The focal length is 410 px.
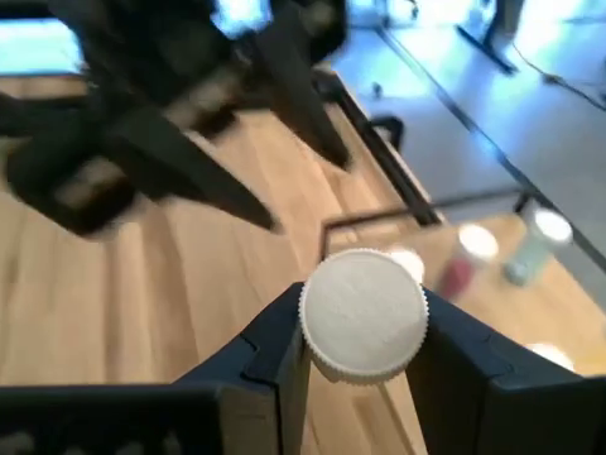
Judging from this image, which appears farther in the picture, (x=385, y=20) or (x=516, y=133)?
(x=385, y=20)

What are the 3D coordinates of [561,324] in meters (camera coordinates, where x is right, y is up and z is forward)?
(0.202, -0.076, 0.310)

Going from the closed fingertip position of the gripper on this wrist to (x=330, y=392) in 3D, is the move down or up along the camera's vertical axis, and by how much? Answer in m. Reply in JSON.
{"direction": "down", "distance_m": 0.146}

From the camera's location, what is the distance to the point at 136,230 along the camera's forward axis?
0.53 metres

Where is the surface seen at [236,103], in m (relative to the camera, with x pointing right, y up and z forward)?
(-0.036, 0.067, 0.222)

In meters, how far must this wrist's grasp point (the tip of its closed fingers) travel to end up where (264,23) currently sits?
0.17

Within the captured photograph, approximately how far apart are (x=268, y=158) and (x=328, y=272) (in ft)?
1.89

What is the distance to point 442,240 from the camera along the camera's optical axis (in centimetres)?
36.0

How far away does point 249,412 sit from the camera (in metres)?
0.05

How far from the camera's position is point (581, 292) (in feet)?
1.07

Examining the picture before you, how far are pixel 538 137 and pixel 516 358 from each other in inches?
104.31

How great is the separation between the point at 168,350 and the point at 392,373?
0.39m

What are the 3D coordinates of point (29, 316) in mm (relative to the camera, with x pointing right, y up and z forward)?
(-286, -93, 437)

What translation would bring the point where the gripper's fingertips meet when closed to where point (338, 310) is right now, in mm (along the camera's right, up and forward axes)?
(-8, 2, -27)

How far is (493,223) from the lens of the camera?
37.9 centimetres

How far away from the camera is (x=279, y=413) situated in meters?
0.06

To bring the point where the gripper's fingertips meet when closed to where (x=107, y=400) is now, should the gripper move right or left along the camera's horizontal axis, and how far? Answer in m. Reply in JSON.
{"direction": "left", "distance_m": 0.032}

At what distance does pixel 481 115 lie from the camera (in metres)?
2.41

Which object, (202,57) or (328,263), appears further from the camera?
(202,57)

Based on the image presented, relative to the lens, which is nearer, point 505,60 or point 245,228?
point 245,228

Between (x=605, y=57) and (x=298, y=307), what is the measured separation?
13.285 ft

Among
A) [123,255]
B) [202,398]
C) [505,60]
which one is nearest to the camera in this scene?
[202,398]

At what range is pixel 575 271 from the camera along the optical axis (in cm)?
163.0

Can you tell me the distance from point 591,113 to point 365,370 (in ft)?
10.34

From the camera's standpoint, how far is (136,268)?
0.49 m

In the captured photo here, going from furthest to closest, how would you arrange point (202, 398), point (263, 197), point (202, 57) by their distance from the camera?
point (263, 197)
point (202, 57)
point (202, 398)

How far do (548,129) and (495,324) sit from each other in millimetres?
2532
